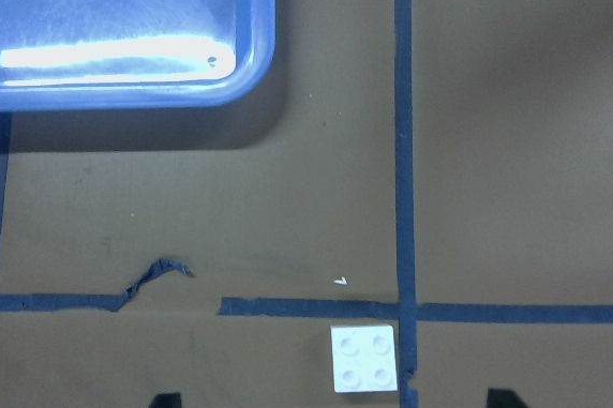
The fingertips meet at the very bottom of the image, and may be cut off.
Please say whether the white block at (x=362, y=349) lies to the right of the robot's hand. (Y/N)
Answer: Y
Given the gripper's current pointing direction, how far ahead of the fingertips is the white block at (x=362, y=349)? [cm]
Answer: 9.0 cm
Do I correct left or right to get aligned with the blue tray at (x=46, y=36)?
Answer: left
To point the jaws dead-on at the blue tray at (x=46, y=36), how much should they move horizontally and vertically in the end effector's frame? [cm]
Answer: 16.4 cm to the left / 15.5 cm up
